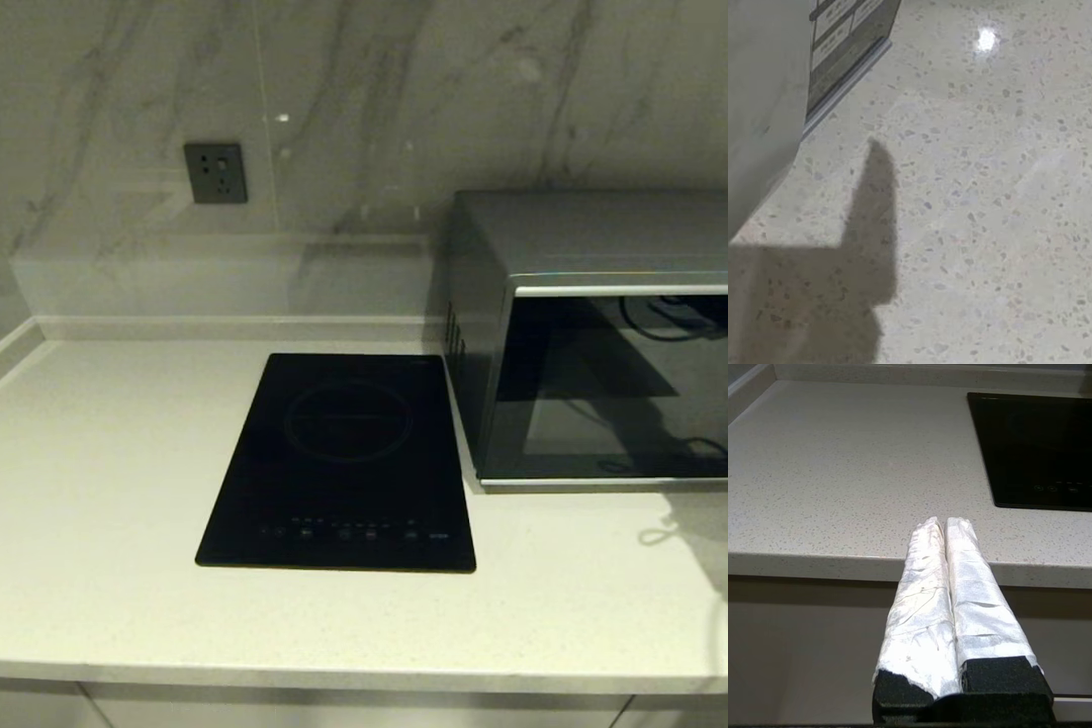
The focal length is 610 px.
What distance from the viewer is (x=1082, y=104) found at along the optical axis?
0.342 metres

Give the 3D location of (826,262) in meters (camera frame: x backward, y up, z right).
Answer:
(-0.283, -0.037, -0.039)

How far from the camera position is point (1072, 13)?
1.186ft

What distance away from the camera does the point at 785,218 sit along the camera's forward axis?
11.23 inches

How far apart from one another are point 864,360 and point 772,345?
0.040m

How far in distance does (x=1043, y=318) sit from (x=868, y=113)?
0.428 ft

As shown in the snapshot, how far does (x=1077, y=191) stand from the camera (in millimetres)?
323

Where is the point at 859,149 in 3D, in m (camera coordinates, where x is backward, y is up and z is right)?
(-0.305, 0.017, -0.026)

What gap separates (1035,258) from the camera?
0.305 m

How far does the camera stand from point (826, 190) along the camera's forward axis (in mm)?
294

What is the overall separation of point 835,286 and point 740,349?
0.049 meters

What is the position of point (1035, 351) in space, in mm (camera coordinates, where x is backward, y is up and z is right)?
(-290, -77, 57)

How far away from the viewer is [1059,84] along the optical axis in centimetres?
34.3

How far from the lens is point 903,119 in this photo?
31.6cm

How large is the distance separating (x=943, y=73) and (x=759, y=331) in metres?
0.162

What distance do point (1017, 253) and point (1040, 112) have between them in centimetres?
8.1

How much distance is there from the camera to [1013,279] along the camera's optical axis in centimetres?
29.9

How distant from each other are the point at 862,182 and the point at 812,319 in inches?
2.72
